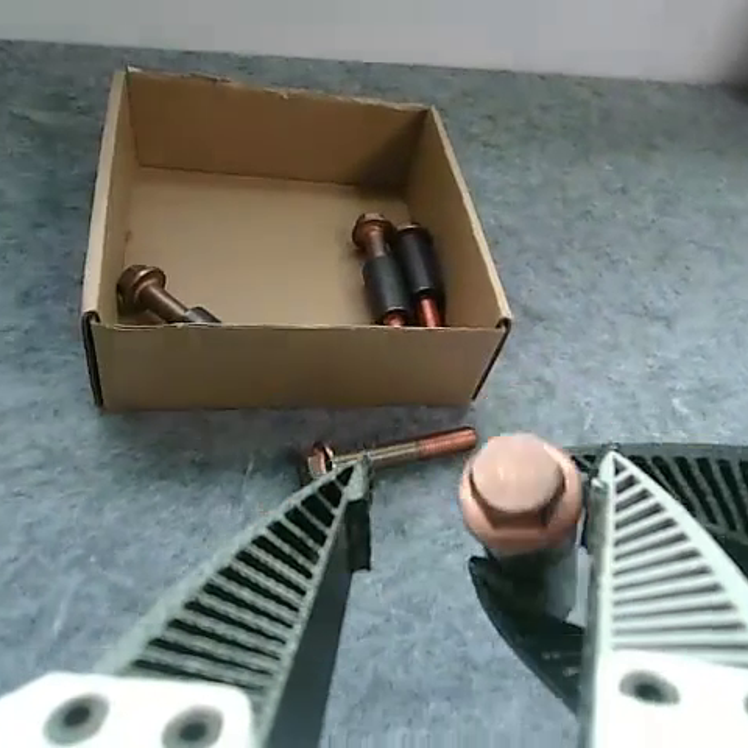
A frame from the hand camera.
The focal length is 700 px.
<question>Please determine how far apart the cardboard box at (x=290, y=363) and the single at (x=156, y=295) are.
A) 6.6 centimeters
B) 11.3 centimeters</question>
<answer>A</answer>
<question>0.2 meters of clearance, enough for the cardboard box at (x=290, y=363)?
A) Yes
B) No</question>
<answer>A</answer>
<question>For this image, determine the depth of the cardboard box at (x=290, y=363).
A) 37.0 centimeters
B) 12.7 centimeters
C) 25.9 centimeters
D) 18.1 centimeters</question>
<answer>C</answer>
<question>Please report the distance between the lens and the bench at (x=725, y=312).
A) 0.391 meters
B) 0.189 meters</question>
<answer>A</answer>
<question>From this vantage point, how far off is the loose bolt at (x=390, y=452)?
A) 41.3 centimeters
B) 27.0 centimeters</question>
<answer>B</answer>
